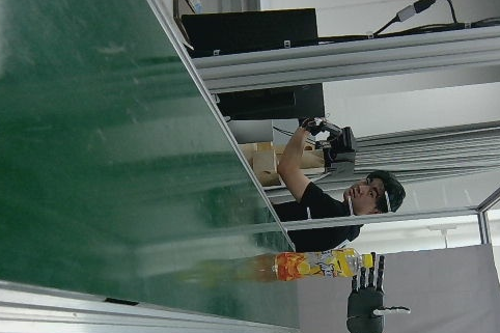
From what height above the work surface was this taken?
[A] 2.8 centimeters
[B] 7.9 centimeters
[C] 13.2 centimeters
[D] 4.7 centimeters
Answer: C
